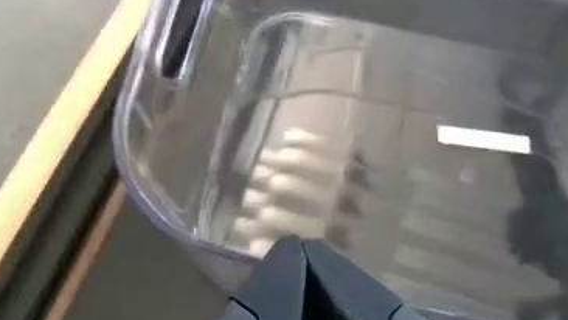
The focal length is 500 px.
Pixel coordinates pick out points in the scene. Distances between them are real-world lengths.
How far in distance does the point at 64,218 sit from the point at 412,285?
0.151 metres

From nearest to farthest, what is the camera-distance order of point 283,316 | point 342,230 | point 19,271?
1. point 283,316
2. point 19,271
3. point 342,230

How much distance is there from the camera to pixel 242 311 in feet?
0.229

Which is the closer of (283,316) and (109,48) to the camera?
(283,316)

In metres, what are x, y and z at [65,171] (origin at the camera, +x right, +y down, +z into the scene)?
(-0.091, 0.005, 0.204)

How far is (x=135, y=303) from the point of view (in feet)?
0.660

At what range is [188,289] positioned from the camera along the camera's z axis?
207mm

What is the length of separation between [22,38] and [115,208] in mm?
1235

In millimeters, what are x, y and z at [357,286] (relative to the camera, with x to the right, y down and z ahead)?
(12, 20, 80)

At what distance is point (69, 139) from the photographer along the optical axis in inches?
8.16

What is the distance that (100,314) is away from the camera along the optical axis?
19.8cm

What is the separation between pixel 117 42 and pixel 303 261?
178 millimetres

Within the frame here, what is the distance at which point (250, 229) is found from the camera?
22.4cm

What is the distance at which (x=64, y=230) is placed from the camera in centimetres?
19.9

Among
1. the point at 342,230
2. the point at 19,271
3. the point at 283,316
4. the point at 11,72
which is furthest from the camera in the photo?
the point at 11,72

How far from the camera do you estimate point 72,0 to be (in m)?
1.310

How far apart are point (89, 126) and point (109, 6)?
1.227 metres

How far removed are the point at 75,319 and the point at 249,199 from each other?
0.089m

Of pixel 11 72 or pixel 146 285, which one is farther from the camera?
pixel 11 72

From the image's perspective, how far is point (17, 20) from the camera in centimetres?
126.6

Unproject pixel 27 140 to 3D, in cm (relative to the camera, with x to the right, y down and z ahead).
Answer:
(-59.8, -4.5, 113.1)
